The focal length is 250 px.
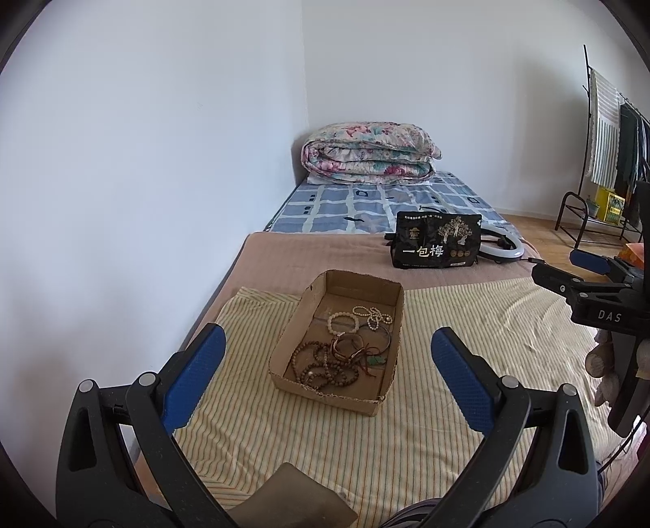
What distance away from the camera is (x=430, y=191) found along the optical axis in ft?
3.878

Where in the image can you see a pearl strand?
(372,315)

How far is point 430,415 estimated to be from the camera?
29.5cm

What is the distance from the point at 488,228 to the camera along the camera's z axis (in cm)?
76.1

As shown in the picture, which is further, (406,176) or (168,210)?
(406,176)

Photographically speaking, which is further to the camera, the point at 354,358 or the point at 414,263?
the point at 414,263

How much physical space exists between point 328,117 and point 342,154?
54.6cm

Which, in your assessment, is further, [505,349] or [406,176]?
[406,176]

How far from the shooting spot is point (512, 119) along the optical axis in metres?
1.305

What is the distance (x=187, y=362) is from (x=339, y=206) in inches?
38.13

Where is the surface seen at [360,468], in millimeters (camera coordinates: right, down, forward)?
(46, 279, 238)

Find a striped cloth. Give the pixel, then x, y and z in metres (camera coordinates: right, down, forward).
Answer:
(467, 325), at (0.286, 0.139, 0.434)

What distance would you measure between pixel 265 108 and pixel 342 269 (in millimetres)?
674

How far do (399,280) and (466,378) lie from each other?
518 mm

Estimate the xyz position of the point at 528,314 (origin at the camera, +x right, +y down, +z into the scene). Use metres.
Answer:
(0.469, 0.133, 0.426)

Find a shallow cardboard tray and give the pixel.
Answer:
(284, 345)

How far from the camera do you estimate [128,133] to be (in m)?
0.264

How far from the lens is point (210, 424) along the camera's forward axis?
289 millimetres

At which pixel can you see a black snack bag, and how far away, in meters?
(437,246), 0.584 meters

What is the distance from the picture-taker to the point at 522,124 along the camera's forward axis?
4.269 feet

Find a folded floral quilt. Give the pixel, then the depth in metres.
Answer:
(370, 152), 1.203 metres

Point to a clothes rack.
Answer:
(586, 149)

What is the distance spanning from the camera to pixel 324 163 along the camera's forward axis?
1.229m
